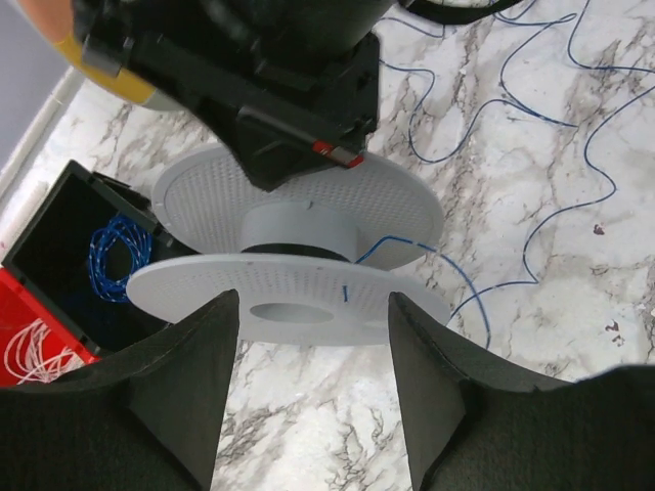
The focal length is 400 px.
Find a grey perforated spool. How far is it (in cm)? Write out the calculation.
Position in the image: (203, 196)
Opposite edges: (151, 199), (437, 200)
Size in pixels = sqrt((437 - 151)**2 + (200 - 199)**2) = 286 px
Physical size ~ 17.7 cm
Depth = focal length * physical size / size in pixels = 400 * 17.7 / 286 = 24.8 cm
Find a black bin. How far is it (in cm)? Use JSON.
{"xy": [46, 260], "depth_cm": 39.7}
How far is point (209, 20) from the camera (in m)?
0.112
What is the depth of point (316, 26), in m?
0.108
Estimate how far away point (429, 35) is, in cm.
39.0
